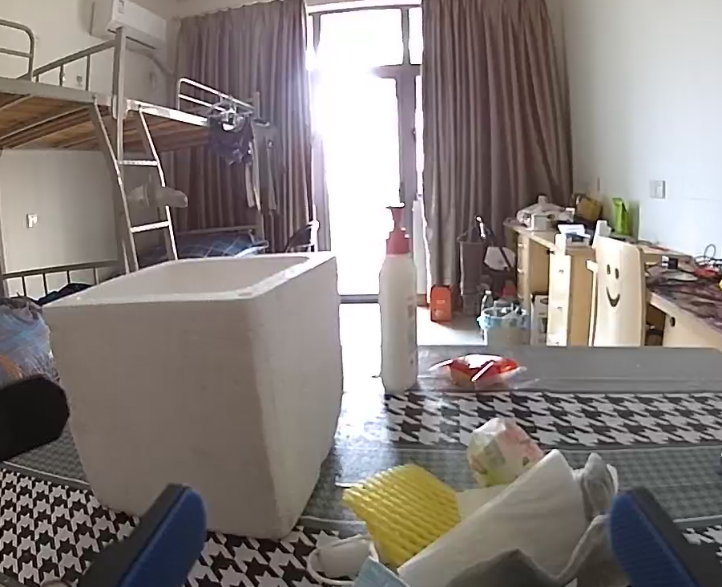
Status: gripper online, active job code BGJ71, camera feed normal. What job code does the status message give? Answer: BGJ71
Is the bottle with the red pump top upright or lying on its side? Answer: Upright
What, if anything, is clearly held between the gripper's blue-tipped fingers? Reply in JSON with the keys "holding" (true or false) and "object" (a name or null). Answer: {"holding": false, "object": null}
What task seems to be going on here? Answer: Possibly clearing items off a table
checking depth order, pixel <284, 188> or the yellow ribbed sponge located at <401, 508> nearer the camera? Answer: The yellow ribbed sponge located at <401, 508>.
